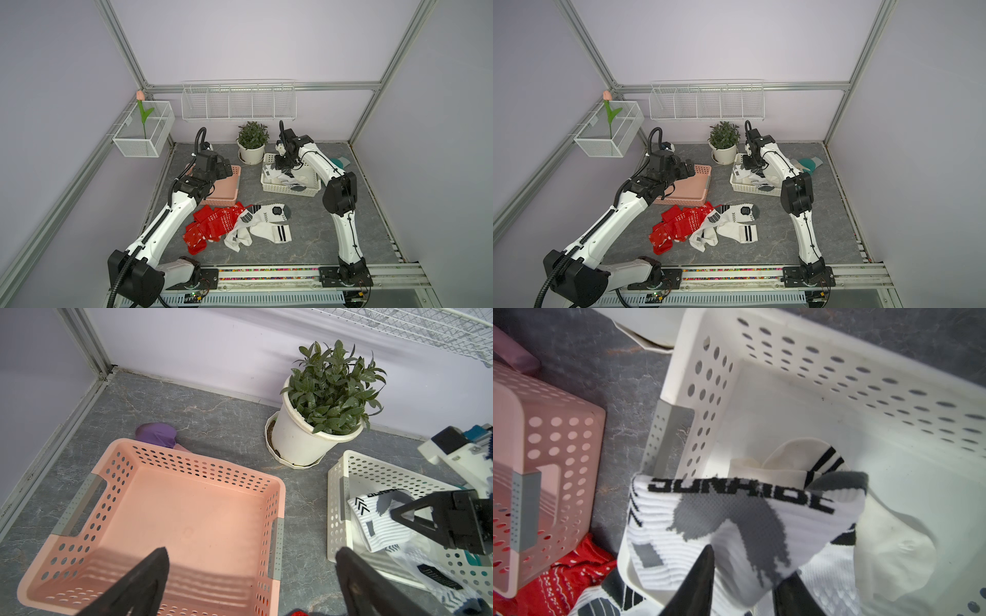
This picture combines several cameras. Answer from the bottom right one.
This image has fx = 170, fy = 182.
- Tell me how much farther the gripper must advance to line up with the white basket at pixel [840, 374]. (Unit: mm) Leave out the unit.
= 64
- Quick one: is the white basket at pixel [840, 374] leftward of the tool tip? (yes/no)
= No.
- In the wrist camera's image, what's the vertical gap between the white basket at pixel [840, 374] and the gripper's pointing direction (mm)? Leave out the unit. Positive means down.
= -83
